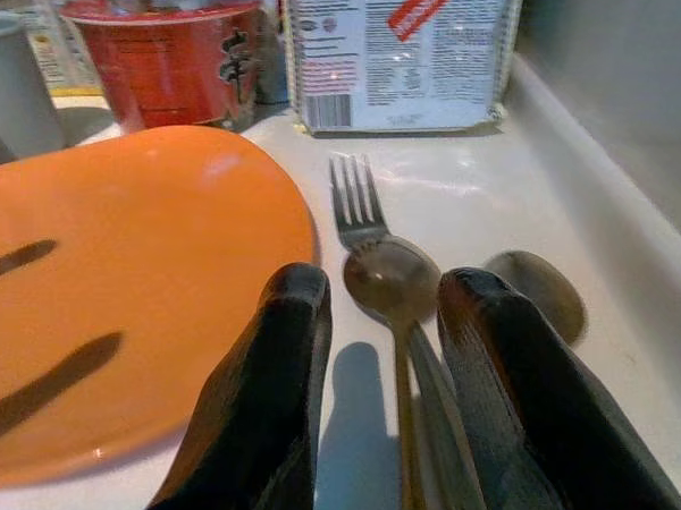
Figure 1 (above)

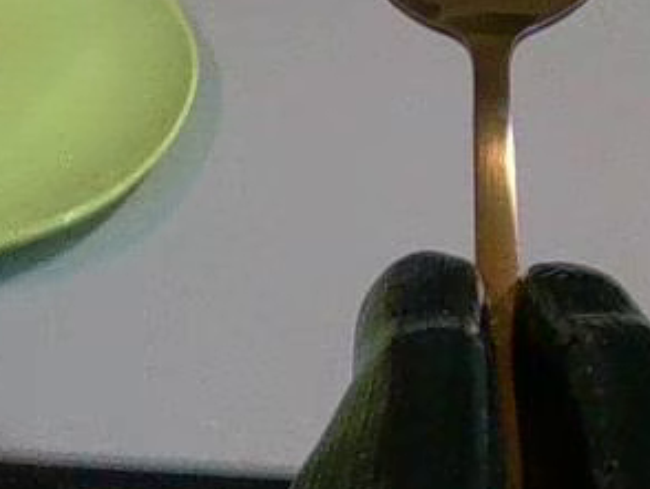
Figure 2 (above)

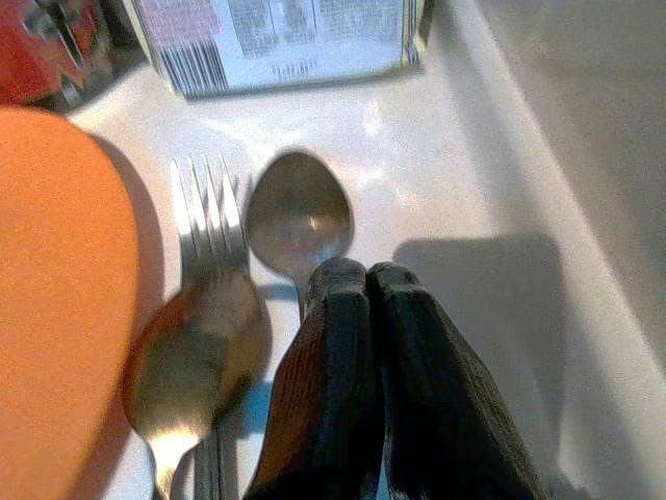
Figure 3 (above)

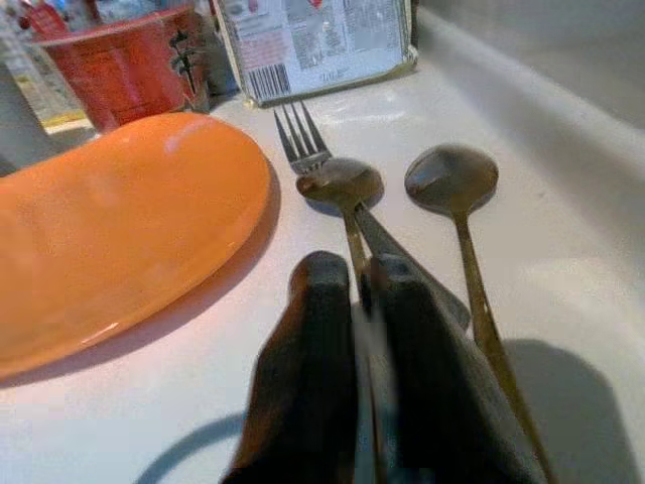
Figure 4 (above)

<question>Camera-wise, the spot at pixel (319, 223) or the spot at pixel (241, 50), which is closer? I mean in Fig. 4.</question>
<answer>spot at pixel (319, 223)</answer>
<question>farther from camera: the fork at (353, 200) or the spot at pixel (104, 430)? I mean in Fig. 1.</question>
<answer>fork at (353, 200)</answer>
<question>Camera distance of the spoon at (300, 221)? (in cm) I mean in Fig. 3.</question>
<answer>15.2</answer>
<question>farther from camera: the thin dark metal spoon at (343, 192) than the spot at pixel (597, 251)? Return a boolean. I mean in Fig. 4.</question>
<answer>true</answer>
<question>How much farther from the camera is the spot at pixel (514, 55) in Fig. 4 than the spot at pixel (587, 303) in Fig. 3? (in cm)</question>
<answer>10.1</answer>
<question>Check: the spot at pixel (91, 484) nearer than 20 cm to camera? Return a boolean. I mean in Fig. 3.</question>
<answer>true</answer>
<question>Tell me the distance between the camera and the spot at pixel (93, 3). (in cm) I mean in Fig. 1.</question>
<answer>30.8</answer>
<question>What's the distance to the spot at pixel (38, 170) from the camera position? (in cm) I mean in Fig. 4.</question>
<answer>27.0</answer>
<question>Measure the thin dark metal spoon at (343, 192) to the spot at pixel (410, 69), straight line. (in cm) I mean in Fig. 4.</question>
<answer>18.9</answer>
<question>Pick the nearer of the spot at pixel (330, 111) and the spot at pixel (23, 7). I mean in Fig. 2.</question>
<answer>spot at pixel (330, 111)</answer>
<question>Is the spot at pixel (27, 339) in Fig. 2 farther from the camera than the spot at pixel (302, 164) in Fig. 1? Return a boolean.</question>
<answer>false</answer>
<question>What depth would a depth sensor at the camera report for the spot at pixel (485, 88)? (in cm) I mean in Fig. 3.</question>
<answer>16.5</answer>
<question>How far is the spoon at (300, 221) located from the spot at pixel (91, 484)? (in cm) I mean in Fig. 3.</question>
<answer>9.6</answer>
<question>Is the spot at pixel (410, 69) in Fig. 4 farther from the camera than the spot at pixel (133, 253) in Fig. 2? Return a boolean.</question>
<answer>true</answer>
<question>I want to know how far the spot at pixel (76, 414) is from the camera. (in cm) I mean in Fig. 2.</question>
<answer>22.5</answer>
